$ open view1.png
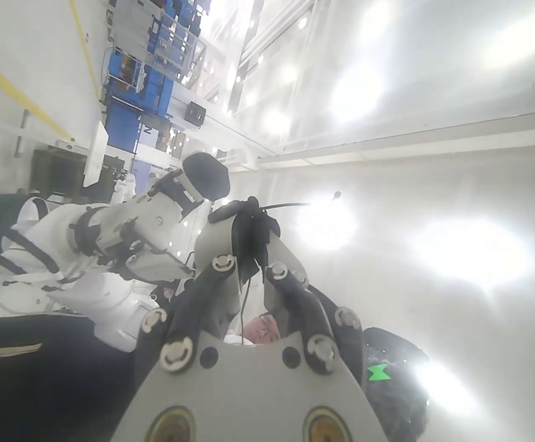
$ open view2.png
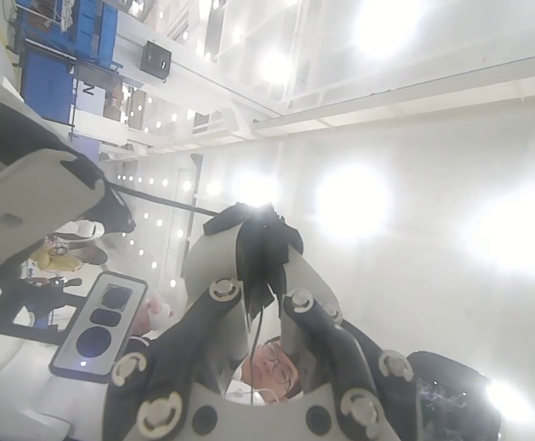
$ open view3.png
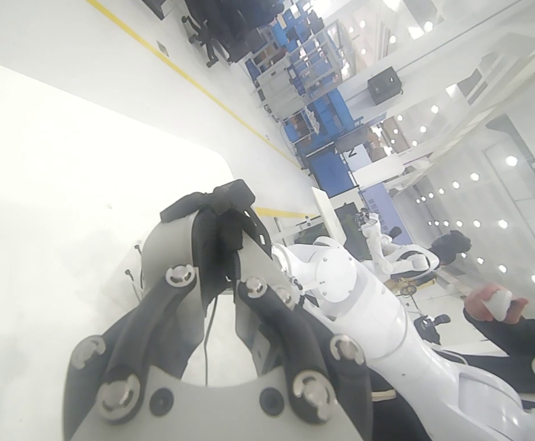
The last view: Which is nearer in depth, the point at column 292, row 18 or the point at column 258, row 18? The point at column 258, row 18.
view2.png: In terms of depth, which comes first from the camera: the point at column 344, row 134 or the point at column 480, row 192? The point at column 480, row 192.
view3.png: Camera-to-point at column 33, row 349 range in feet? 0.6 ft.
